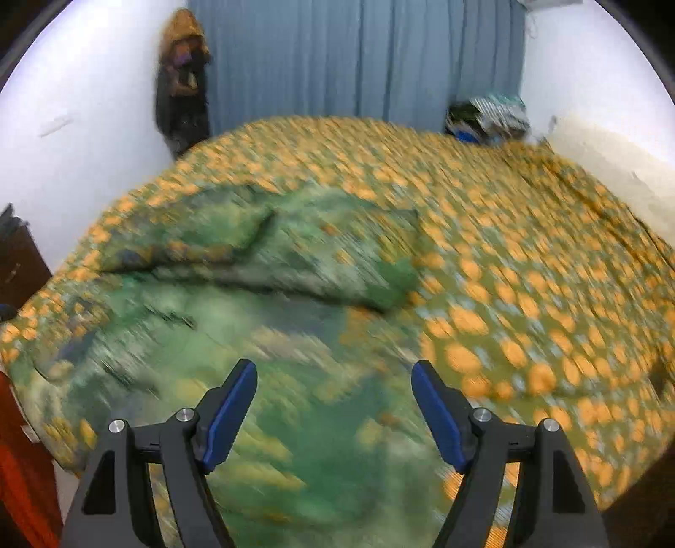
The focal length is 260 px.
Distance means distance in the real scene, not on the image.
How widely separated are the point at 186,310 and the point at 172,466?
0.770 feet

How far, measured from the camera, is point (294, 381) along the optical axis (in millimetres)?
199

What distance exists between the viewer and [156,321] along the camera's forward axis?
23.4 cm

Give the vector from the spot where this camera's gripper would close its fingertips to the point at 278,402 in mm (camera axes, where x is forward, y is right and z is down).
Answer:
(55, -43, 50)

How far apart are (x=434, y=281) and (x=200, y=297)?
1.014ft

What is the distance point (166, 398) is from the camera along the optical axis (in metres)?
0.171

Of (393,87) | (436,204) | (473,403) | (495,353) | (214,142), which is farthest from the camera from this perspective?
(393,87)

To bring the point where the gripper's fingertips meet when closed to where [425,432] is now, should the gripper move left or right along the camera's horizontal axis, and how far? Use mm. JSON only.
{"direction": "right", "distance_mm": 69}

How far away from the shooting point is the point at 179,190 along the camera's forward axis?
572 mm

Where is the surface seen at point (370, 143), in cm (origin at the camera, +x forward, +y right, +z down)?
(94.9, 15.9, -61.0)

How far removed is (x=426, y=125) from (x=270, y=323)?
2.277 meters

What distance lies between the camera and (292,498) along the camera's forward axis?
0.128 m

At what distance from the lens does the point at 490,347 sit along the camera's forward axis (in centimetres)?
25.7

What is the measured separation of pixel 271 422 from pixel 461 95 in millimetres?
2577

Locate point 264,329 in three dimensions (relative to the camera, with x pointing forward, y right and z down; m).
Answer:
(0.238, -0.064, 0.037)

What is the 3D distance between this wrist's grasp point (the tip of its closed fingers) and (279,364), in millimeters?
96

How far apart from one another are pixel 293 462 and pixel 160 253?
12.54 inches

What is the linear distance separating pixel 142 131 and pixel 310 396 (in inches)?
97.52

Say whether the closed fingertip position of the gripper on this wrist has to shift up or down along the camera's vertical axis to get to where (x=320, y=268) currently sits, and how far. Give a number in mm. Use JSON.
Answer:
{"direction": "up", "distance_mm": 61}

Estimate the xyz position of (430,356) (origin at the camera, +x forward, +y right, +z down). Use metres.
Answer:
(0.250, 0.102, 0.069)

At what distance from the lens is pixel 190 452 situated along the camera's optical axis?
56 mm

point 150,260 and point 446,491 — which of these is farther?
point 150,260

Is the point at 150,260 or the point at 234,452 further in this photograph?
the point at 150,260

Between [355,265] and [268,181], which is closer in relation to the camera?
[355,265]

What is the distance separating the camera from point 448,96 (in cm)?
154.2

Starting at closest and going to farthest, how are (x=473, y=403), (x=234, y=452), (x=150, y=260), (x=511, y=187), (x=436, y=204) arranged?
(x=234, y=452)
(x=473, y=403)
(x=150, y=260)
(x=436, y=204)
(x=511, y=187)

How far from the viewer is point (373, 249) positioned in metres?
0.313
